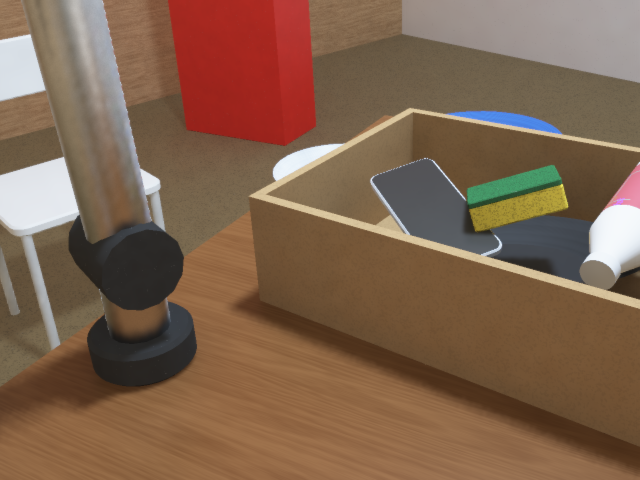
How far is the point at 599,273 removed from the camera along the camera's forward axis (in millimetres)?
631

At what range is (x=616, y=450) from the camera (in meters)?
0.580

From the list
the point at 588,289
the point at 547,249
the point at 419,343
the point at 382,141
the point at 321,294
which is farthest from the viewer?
the point at 382,141

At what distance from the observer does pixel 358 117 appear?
3990mm

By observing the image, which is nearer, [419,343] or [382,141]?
[419,343]

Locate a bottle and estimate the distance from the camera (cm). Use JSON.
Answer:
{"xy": [615, 237], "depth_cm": 64.2}

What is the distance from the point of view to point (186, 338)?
690mm

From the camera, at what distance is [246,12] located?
3.454 m

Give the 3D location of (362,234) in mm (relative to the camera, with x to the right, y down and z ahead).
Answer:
(37, -5, 668)

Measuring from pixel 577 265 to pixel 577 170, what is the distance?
0.130 meters

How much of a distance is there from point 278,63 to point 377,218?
2690mm

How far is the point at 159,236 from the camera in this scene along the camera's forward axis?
63.5 centimetres

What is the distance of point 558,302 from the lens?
0.574m

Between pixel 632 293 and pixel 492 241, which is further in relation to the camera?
pixel 632 293

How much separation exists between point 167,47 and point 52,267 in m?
2.067

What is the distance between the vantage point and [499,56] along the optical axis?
16.002ft

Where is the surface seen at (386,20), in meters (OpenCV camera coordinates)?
(0.473, -1.561, 5.417)

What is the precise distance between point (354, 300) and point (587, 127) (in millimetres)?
3279
